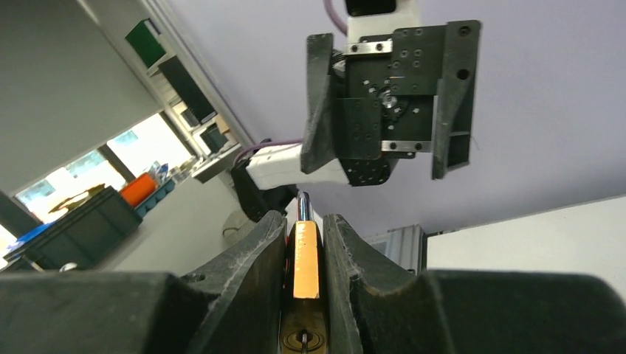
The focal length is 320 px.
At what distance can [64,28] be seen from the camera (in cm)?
253.3

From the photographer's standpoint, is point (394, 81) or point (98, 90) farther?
point (98, 90)

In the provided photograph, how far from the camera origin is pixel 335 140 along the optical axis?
26.1cm

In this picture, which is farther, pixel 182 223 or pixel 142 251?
pixel 182 223

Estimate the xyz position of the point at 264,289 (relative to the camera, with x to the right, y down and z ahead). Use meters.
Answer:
(-0.012, 0.030, 0.083)

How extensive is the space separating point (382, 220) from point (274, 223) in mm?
787

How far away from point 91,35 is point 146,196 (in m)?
1.488

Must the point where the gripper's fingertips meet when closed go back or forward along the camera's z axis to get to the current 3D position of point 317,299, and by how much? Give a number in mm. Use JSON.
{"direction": "back", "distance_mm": 45}

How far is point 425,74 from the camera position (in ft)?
0.758

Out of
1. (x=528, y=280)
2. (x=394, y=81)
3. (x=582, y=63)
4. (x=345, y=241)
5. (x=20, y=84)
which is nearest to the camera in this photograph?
(x=528, y=280)

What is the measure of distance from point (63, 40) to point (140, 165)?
3.709ft

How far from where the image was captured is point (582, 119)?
23.41 inches

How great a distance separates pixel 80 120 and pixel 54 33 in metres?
0.721

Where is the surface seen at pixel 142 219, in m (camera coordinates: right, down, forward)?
(-1.242, 0.327, 2.345)

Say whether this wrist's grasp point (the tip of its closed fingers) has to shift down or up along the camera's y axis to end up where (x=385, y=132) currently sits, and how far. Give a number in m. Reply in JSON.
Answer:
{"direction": "up", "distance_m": 0.053}

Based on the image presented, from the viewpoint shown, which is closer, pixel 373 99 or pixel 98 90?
pixel 373 99

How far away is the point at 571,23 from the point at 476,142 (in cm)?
25.1

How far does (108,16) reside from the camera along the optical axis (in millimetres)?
2666

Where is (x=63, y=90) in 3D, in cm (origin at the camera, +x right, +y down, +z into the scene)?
(-188.4, -65.0, 240.3)

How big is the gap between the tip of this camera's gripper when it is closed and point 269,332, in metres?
0.061

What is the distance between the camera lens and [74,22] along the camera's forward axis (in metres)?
2.604

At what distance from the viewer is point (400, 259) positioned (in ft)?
2.557

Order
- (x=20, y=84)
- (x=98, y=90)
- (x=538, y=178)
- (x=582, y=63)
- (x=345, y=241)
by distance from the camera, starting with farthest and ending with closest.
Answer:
(x=98, y=90) → (x=20, y=84) → (x=538, y=178) → (x=582, y=63) → (x=345, y=241)

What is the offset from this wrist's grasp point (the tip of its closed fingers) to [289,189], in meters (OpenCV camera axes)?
(-0.033, 0.006, 0.402)

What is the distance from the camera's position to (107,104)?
2639 mm

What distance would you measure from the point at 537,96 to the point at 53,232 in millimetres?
2414

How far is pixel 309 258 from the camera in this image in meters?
0.115
